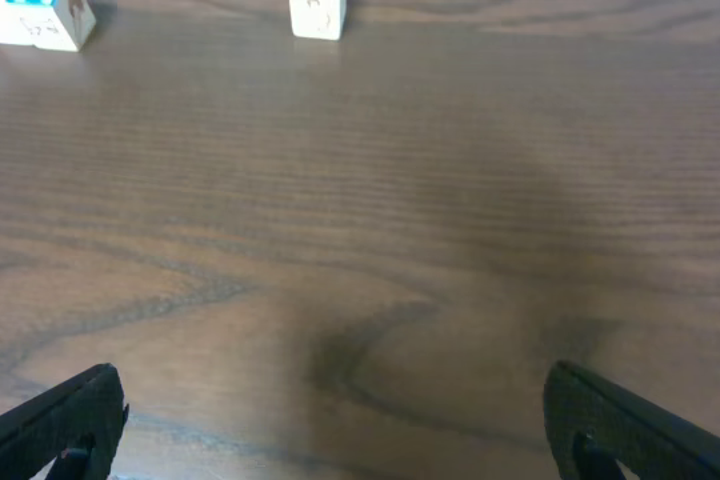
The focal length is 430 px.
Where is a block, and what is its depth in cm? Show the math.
Pixel: (314, 28)
Edges: (291, 20), (343, 20)
Span in pixels = 343 - 291 = 52 px
Physical span ≈ 3.1 cm
Distance from the camera = focal length · physical span / span in pixels = 430 · 3.1 / 52 = 25.6 cm
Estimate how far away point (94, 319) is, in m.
0.188
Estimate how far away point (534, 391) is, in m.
0.172
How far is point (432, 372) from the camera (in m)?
0.175
